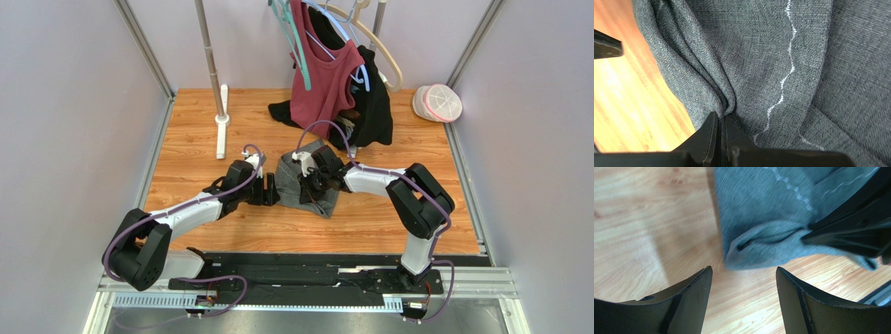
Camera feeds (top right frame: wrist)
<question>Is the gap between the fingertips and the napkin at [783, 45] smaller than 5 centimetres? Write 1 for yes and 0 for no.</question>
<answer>0</answer>
